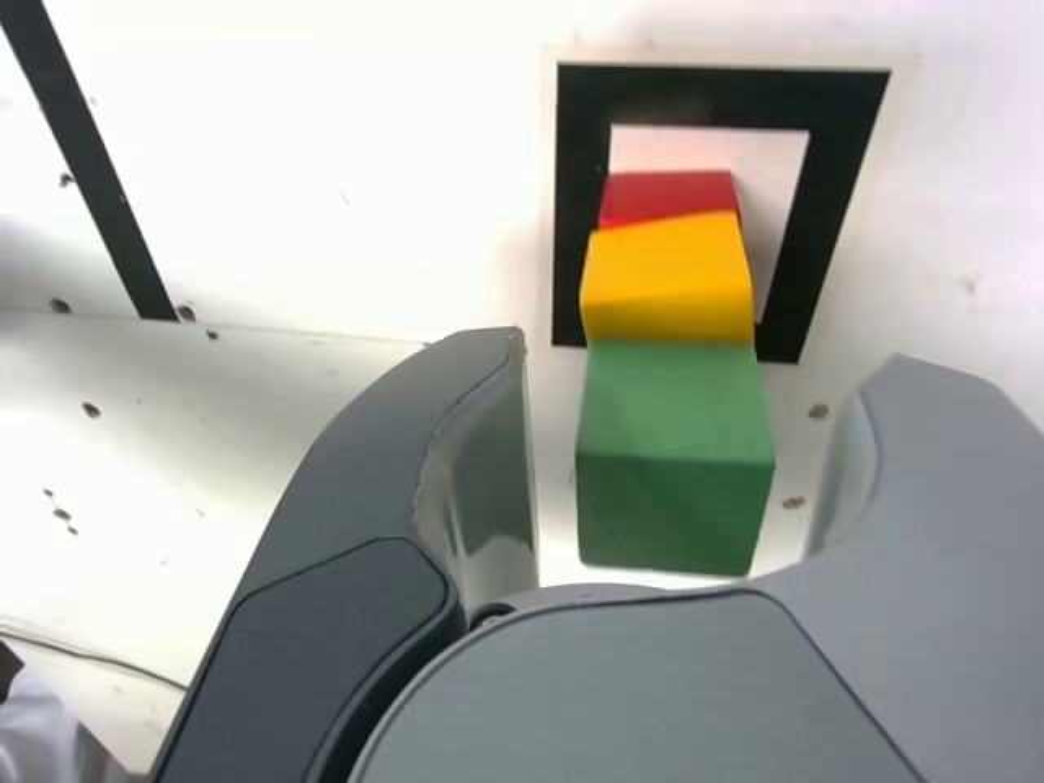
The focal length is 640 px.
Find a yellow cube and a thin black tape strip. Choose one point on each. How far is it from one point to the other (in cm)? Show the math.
Yellow cube: pixel (661, 278), depth: about 15.6 cm
Thin black tape strip: pixel (41, 66), depth: about 22.2 cm
Offset in the image plane: about 22.0 cm
Depth offset = 22.2 - 15.6 = 6.6 cm
Straight-line distance = sqrt(offset in the image plane^2 + depth offset^2) = sqrt(22.0^2 + 6.6^2) = 23.0 cm
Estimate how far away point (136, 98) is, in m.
0.224
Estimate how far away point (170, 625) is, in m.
0.476
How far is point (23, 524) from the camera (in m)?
0.419
